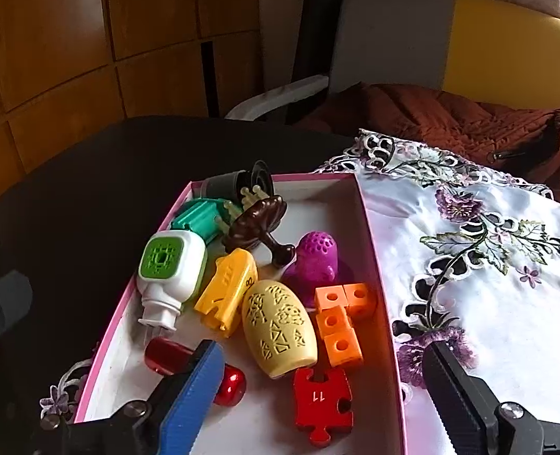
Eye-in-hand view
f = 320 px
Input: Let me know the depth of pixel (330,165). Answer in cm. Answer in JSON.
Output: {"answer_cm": 42.1}
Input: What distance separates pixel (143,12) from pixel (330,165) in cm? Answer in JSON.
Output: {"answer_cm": 93.8}
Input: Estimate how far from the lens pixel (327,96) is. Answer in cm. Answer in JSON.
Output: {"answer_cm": 103.8}
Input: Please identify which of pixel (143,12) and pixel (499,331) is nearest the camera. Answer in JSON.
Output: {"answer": "pixel (499,331)"}
